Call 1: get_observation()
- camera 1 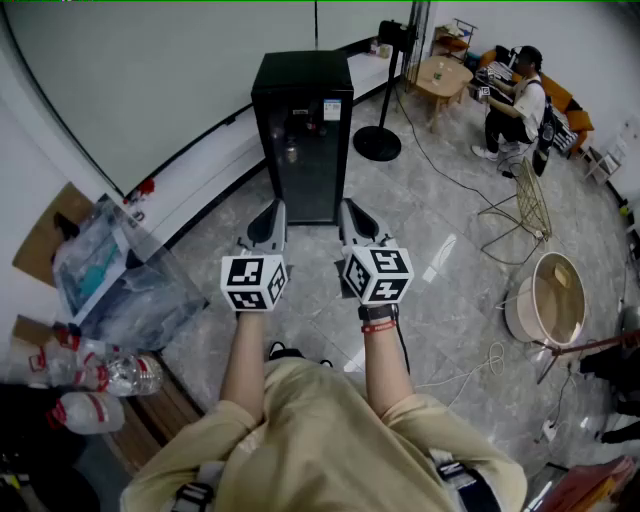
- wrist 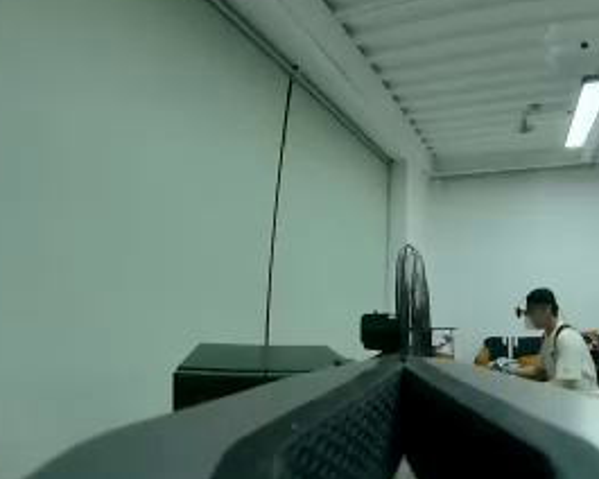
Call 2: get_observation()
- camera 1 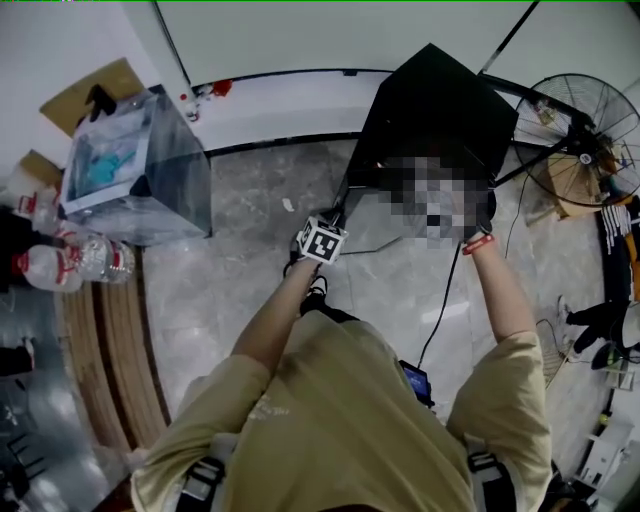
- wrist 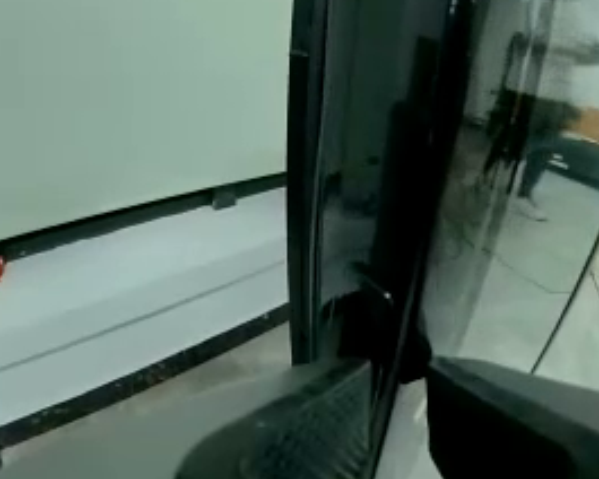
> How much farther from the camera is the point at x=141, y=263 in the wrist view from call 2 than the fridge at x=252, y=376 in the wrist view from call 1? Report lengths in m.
0.26 m
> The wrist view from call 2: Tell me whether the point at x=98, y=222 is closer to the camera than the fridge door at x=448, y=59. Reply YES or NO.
NO
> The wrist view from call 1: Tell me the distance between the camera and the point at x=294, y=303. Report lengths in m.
roughly 2.15 m
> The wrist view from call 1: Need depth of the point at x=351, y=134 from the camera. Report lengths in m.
roughly 2.86 m
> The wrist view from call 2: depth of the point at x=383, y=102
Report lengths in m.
roughly 0.08 m
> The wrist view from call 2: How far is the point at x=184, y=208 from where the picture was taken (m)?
roughly 1.18 m
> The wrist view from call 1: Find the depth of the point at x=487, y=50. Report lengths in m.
roughly 1.99 m
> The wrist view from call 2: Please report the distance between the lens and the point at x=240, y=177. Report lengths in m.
roughly 1.13 m
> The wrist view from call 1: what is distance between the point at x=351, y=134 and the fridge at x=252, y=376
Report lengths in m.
roughly 2.51 m
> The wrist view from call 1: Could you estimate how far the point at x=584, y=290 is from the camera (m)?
roughly 2.95 m
